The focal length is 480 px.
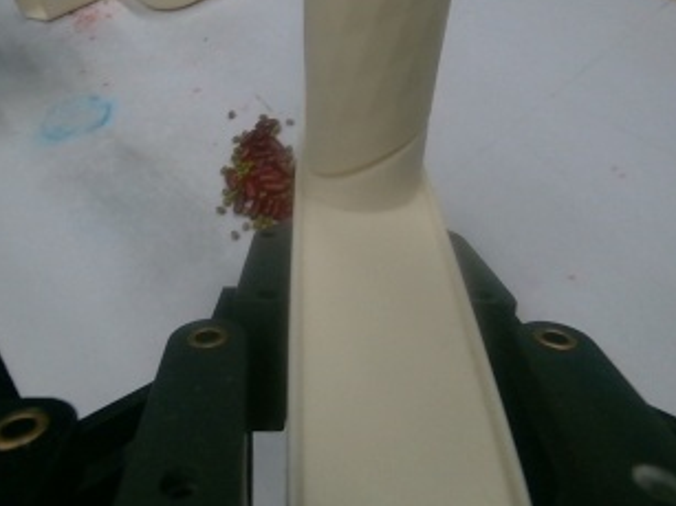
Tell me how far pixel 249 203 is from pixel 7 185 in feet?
0.527

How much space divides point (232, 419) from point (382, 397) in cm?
2.3

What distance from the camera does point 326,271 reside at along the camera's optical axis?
0.085 m

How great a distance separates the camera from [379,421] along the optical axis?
67 millimetres

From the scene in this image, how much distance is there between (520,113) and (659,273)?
4.94 inches

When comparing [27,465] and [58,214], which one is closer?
[27,465]

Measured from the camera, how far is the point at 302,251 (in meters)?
0.089

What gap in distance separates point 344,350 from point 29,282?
9.56 inches

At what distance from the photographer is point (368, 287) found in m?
0.083

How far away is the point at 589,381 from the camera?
65mm

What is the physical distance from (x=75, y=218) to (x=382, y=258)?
247 millimetres

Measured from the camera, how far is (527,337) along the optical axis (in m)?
0.074

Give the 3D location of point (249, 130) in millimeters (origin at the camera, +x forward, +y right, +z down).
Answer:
(308, -57, -79)

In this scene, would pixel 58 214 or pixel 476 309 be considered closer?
pixel 476 309

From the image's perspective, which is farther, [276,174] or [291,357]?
[276,174]

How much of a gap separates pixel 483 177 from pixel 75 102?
28.5 centimetres

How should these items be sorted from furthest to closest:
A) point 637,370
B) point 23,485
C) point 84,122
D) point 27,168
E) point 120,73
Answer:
point 120,73, point 84,122, point 27,168, point 637,370, point 23,485

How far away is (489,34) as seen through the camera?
13.93 inches

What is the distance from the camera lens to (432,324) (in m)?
0.078

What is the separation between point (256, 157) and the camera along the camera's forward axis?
11.49 inches

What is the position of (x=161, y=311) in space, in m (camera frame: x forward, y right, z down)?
(0.237, -0.089, 0.029)

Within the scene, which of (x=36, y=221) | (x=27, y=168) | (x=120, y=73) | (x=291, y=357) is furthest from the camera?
(x=120, y=73)

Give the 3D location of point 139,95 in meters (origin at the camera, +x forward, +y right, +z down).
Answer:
(0.334, -0.142, -0.113)
